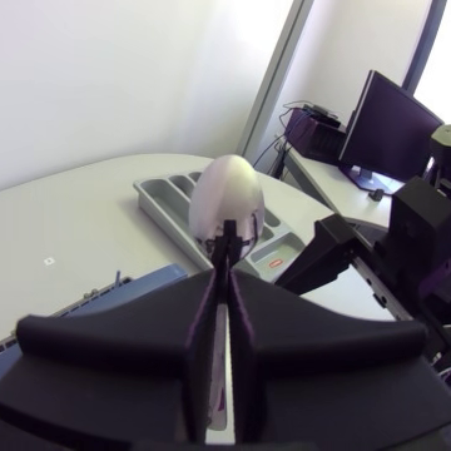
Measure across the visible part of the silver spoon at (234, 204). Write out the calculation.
Physical span: about 3.1 cm
Edges: (191, 200), (263, 208)
Span in the image = sqrt((263 - 191)^2 + (208 - 200)^2) = 72 px
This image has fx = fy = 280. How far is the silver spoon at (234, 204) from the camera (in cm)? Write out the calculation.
Distance = focal length * physical span / span in the image = 280 * 3.1 / 72 = 12.1 cm
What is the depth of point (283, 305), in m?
0.063
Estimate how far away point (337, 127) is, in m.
1.354
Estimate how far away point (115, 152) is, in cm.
81.5
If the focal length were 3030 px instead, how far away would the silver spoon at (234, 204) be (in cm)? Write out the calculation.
Distance = focal length * physical span / span in the image = 3030 * 3.1 / 72 = 130.5 cm
